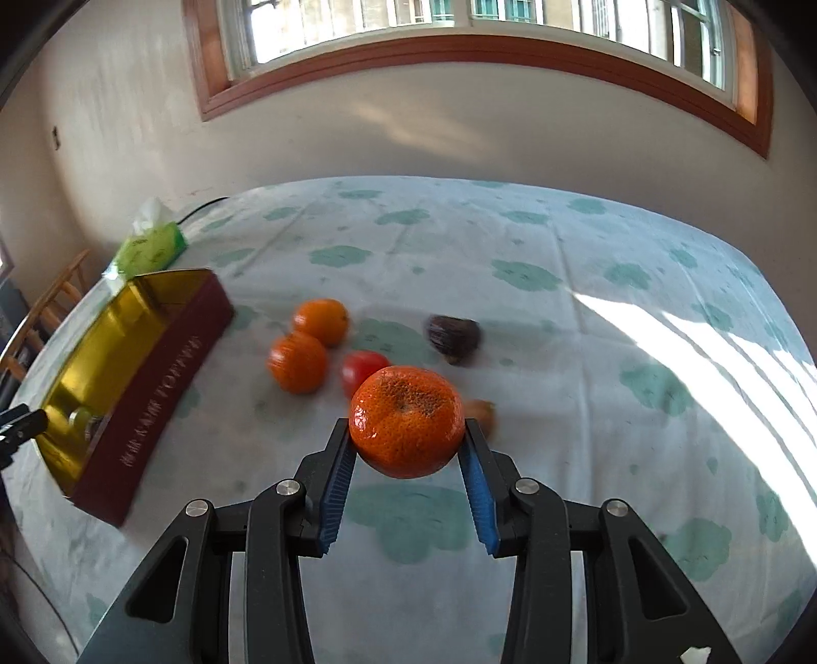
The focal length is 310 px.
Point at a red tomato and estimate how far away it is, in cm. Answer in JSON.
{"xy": [358, 365], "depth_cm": 18.0}
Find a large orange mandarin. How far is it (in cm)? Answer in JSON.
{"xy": [407, 420], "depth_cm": 9.8}
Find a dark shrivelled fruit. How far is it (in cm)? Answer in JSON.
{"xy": [455, 337], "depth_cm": 19.2}
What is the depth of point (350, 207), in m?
0.41
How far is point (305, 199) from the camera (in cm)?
45.1
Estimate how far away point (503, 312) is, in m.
0.24
